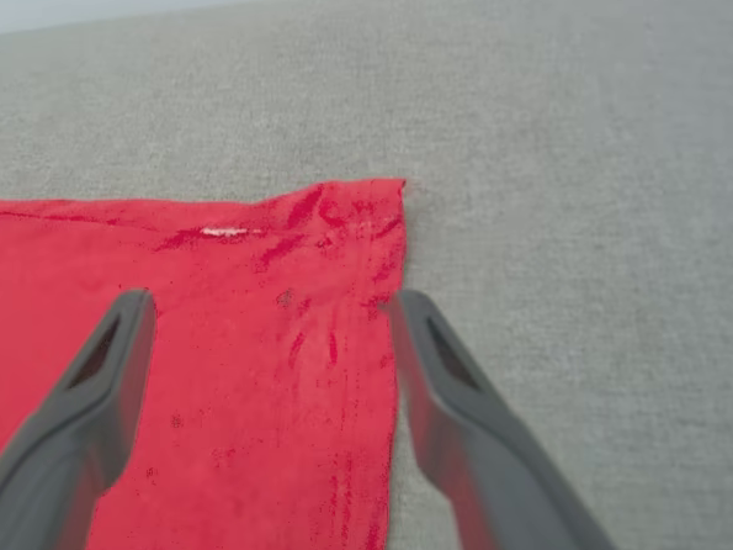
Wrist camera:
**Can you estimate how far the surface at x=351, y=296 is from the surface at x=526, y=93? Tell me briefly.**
Just about 0.149m.

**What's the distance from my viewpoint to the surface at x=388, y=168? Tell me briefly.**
0.277m.

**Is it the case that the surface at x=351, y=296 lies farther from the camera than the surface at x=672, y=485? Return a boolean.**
True

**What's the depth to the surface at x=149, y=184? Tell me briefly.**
0.283m from the camera.

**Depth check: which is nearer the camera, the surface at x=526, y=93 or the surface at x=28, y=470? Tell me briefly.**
Going with the surface at x=28, y=470.

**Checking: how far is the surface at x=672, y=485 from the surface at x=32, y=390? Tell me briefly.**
About 0.216m.

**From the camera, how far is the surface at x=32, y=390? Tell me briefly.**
Depth: 0.212m.

